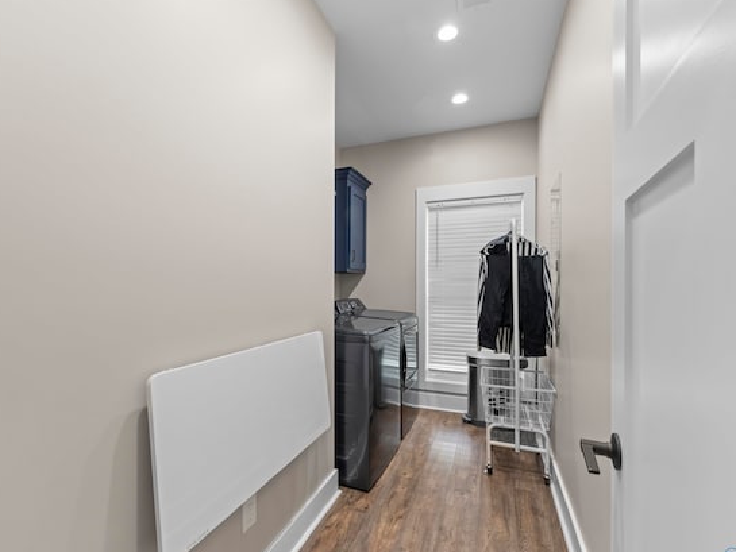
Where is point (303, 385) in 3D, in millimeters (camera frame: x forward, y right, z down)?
(1656, -304, 506)

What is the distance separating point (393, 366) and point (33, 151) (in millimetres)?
2224

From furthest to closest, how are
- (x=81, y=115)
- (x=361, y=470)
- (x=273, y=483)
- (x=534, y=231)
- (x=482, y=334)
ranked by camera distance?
(x=534, y=231) > (x=482, y=334) > (x=361, y=470) > (x=273, y=483) > (x=81, y=115)

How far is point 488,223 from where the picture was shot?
3472 mm

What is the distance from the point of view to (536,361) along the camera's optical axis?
2989 mm

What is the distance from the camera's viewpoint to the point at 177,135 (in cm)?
107

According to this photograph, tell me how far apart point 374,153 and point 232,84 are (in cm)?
259

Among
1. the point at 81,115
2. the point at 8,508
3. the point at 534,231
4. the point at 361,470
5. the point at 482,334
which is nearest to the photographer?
the point at 8,508

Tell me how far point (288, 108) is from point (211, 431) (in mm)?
1395

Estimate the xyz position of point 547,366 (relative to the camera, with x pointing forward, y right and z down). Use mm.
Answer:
(2785, 1327, 677)

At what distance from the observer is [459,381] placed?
11.6 ft

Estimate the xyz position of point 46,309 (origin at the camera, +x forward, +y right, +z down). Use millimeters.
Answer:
(747, -699, 74)

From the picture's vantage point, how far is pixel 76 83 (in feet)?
2.63

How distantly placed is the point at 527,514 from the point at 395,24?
2777mm

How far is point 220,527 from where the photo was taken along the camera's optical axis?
123cm

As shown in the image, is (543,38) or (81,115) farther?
(543,38)

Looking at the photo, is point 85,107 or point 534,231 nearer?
point 85,107

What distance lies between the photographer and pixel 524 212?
333 centimetres

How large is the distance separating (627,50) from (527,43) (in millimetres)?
1906

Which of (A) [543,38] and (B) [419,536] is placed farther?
(A) [543,38]

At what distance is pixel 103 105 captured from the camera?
0.87 meters

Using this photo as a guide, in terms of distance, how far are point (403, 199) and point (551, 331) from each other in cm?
192

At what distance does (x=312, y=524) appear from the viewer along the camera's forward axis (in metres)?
1.79
